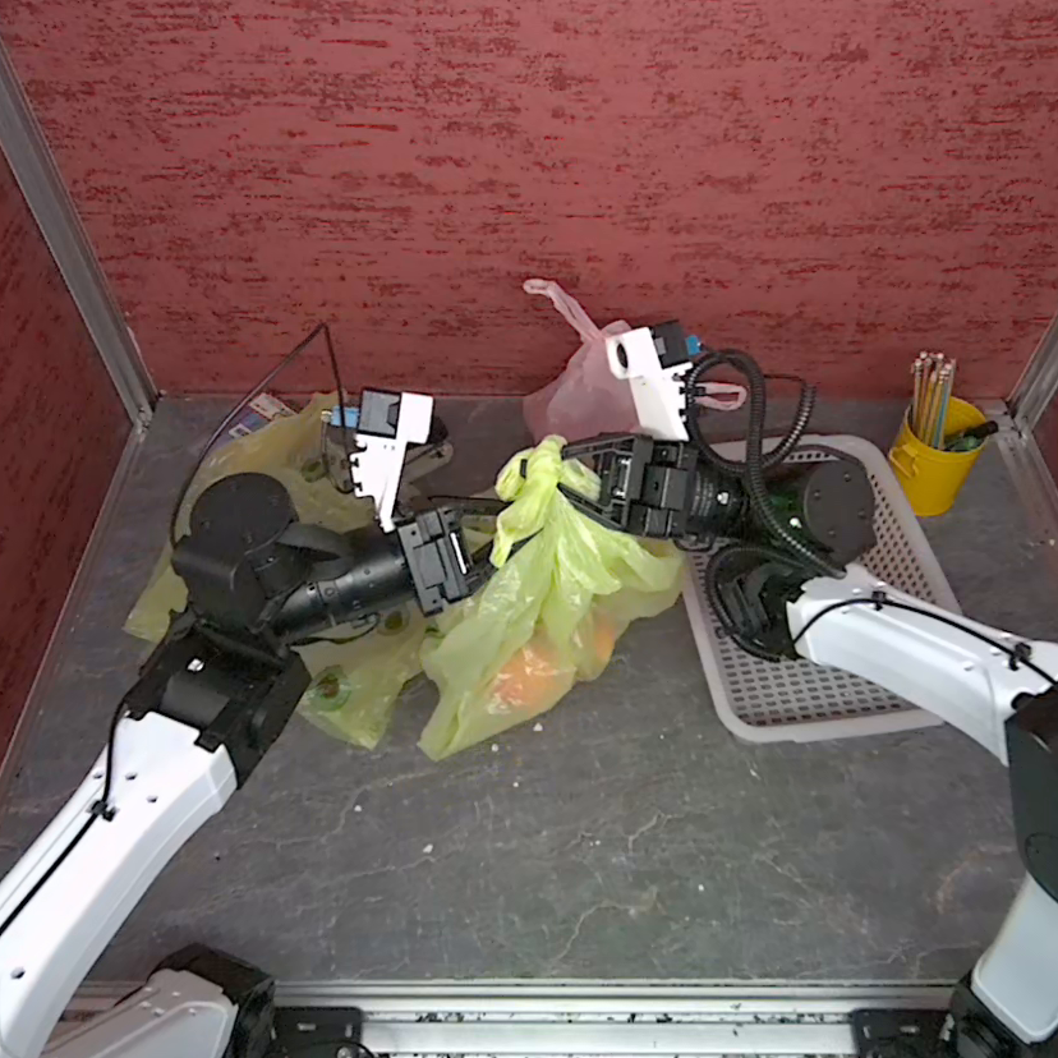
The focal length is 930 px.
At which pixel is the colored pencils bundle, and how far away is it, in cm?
(933, 373), 102.4 cm
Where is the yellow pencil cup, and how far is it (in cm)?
(938, 481), 107.1 cm
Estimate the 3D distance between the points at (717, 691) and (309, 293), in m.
0.676
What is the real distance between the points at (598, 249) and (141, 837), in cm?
80.8
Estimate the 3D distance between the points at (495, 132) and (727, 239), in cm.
29.3
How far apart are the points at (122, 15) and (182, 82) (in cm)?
7.5
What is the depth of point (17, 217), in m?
0.987
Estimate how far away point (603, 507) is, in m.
0.613
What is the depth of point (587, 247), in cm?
107.6
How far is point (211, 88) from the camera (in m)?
0.933
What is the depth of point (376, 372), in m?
1.234
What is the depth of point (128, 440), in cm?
124.5
